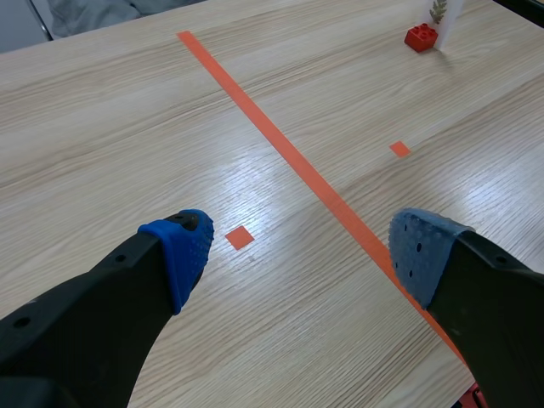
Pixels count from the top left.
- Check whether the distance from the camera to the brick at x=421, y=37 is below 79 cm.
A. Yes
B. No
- A
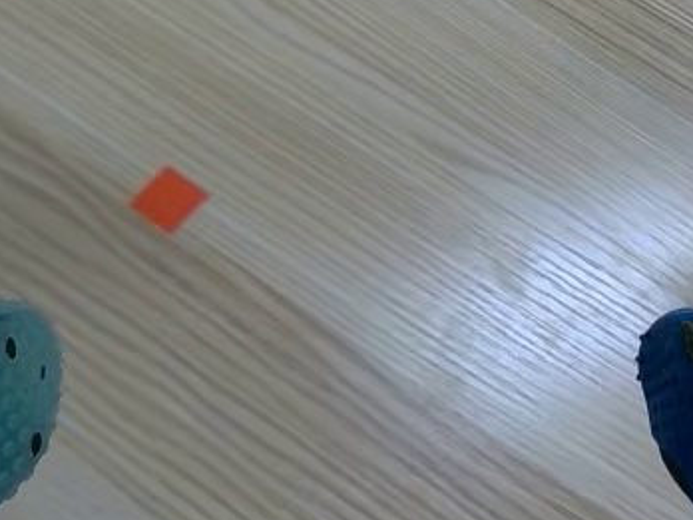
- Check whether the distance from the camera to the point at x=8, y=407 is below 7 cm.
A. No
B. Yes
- A
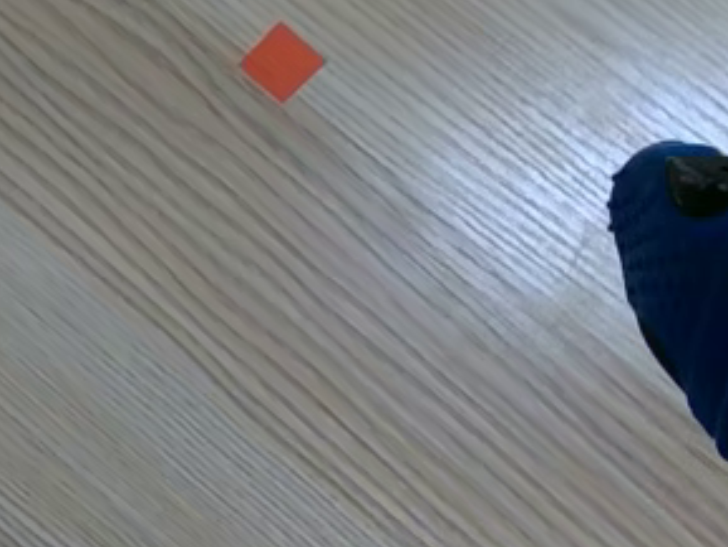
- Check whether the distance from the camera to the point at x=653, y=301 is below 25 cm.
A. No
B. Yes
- B
